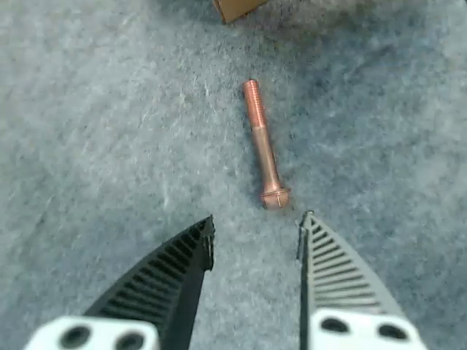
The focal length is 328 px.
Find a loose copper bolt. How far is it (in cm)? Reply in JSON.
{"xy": [264, 148], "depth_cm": 18.8}
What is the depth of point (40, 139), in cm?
22.1
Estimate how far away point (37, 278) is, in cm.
22.1
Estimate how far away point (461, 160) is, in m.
0.178
